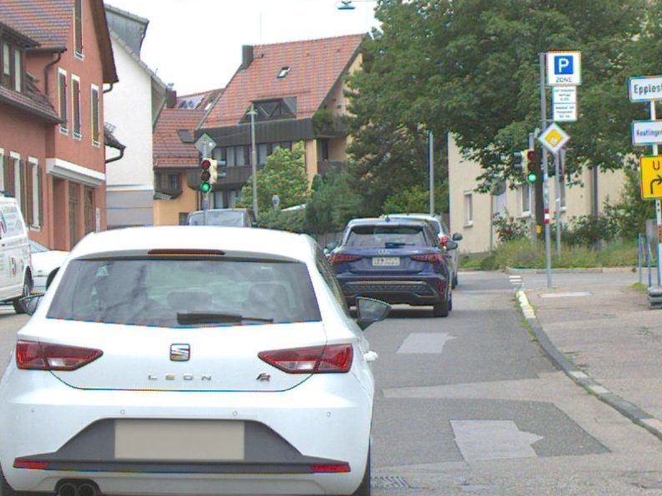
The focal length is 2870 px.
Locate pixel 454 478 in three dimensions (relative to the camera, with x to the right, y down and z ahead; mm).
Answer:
(715, 1330, 16651)

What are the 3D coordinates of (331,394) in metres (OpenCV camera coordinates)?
(0.00, 0.63, 12.44)

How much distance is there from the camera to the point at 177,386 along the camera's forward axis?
12.4 meters

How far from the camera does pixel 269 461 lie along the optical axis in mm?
12352

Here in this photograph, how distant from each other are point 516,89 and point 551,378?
5228 cm

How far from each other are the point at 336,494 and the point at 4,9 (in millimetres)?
55204

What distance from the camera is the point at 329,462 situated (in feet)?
40.7

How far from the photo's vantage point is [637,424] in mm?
20878

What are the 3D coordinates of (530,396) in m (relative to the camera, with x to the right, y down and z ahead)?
(1.63, 1.21, 23.59)

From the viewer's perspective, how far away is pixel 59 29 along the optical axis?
73771 mm

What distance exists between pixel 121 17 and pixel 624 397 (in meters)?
57.4

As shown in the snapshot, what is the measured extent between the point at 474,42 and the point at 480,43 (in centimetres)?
21

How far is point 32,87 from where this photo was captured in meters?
67.0

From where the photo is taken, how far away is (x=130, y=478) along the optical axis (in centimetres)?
1231

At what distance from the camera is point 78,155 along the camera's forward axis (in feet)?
241

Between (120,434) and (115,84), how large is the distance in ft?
219

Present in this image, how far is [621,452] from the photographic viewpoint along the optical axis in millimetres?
18608

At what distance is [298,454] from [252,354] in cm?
48
